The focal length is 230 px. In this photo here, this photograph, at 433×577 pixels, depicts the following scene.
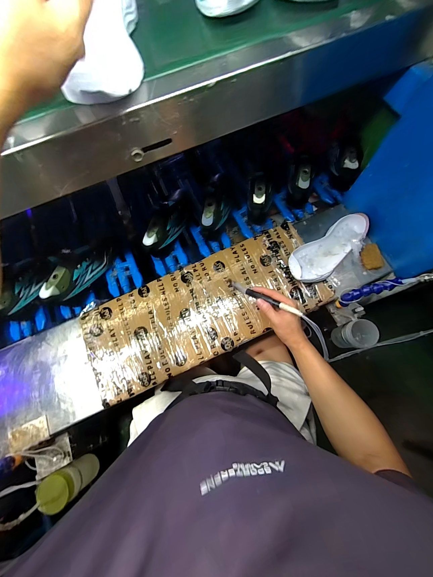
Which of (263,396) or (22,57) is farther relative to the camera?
(263,396)

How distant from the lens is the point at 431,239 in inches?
18.95

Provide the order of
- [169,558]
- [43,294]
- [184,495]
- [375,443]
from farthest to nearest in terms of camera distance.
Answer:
[43,294], [375,443], [184,495], [169,558]

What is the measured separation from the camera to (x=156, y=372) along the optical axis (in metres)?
0.53

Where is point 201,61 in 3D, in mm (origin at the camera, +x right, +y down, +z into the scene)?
(-19, -292, 293)

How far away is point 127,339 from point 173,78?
19.58 inches

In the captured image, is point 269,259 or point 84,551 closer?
point 84,551

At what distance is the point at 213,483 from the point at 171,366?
0.35m

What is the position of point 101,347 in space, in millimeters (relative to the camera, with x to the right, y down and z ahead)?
(-277, 141, 548)

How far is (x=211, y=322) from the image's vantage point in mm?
562

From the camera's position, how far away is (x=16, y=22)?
0.15m

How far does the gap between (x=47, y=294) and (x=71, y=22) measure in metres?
0.52

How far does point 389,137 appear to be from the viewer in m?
0.49

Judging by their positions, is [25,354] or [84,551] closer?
[84,551]

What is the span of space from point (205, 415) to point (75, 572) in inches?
6.95

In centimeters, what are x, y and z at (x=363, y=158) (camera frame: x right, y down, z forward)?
(38.5, -34.0, 59.5)

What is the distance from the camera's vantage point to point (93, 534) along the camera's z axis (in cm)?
17.3

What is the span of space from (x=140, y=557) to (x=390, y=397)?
1458mm

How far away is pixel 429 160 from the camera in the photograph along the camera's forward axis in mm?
436

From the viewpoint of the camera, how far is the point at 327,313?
0.64 meters

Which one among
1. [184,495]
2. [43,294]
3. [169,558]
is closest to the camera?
[169,558]

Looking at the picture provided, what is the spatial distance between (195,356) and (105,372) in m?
0.21

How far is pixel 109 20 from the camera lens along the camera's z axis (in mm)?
275
